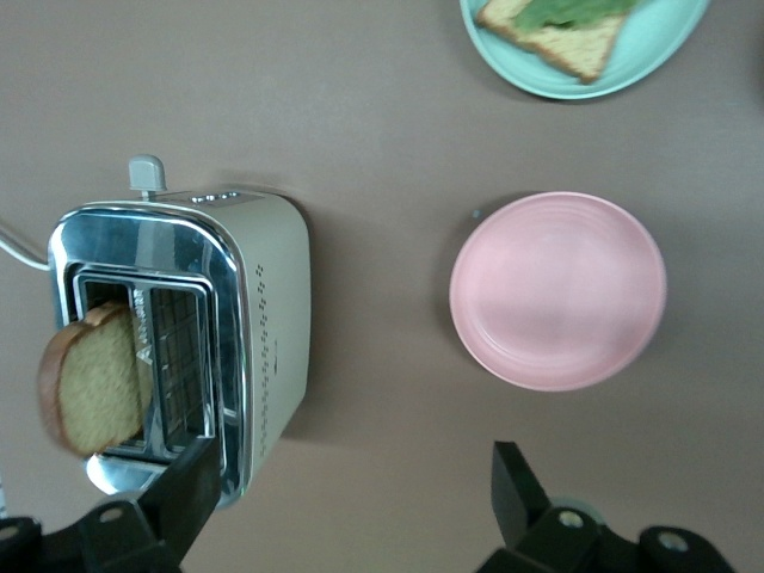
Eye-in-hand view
Prompt: fingertips—the light blue plate at pixel (659, 24) distance?
Response: 42.8 cm.

Prompt: Operator question: is the pink plate at pixel (558, 279) on the right of the gripper?
Response: Yep.

Prompt: What vertical offset, in the gripper frame, lies between the pink plate at pixel (558, 279) and the gripper's approach axis?
Response: Up by 4.8 cm.

Prompt: Measured only along the gripper's pointing direction, how far away from the fingertips is the pink plate at pixel (558, 279)?
Response: 30.1 cm.

